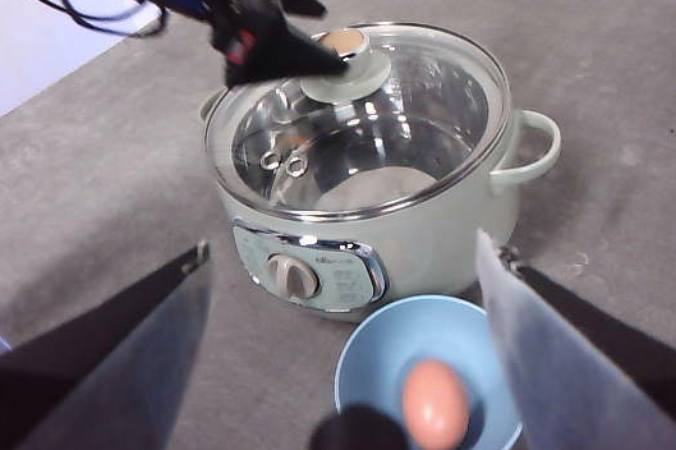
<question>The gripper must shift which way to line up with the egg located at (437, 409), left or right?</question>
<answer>For the egg located at (437, 409), it's right.</answer>
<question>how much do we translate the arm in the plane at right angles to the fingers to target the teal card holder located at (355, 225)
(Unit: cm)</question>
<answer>I can't spot any teal card holder.</answer>
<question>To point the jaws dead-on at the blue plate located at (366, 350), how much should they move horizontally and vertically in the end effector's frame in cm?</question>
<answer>About 1.1 cm right and 20.0 cm down.</answer>
